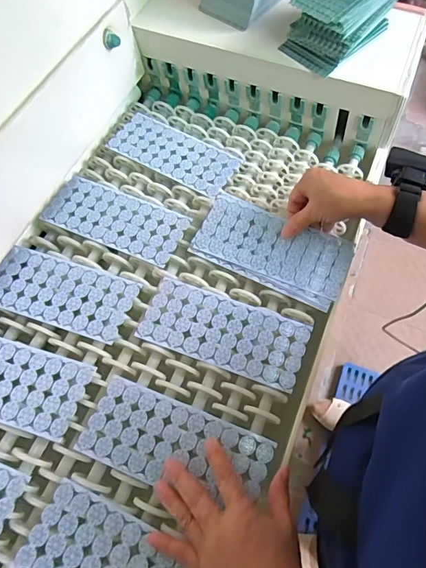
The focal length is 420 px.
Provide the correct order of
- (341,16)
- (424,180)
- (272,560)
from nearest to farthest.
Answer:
(272,560) < (424,180) < (341,16)

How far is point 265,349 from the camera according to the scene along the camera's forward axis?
489 millimetres

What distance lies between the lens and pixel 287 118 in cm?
63.8

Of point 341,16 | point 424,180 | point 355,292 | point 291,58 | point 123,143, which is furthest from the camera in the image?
point 355,292

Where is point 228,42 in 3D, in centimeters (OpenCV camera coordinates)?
(2.5, -34.9, 58.0)

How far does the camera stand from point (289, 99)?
60.3cm

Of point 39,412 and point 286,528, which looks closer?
point 286,528

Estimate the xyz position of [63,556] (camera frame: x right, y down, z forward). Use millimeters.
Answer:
(-133, 250, 439)

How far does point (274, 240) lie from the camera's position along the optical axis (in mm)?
533

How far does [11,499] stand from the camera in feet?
1.522

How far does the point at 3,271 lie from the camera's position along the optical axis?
1.895 feet

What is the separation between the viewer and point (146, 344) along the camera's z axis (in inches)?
20.38

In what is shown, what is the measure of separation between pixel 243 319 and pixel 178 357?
3.38 inches

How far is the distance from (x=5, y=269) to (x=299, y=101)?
18.28 inches

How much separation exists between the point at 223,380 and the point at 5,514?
0.241m

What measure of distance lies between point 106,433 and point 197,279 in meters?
0.195

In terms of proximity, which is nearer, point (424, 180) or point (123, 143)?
point (424, 180)

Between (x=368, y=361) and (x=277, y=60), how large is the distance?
112.1 cm

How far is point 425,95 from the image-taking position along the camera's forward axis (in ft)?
6.125

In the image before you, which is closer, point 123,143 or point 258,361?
point 258,361

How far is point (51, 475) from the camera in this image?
0.475 meters

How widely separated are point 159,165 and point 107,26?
0.203 m

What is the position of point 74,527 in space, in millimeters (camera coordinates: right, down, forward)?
(-126, 229, 447)
